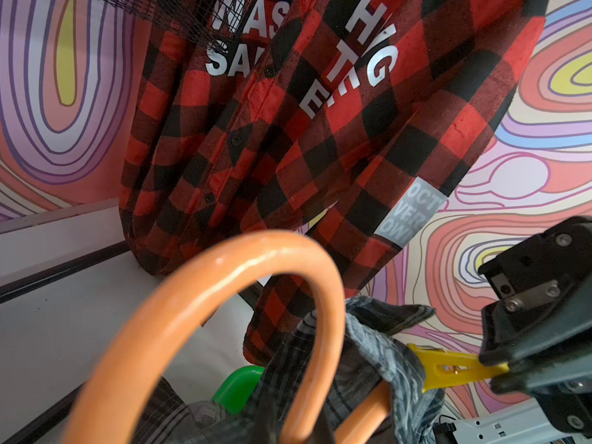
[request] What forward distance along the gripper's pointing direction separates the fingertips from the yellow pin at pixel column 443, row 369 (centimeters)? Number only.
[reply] 4.6
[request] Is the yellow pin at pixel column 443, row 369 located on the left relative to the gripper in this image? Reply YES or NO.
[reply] NO
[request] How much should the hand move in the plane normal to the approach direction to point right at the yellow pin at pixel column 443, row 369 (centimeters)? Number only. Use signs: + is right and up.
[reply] [9.0, -3.3]
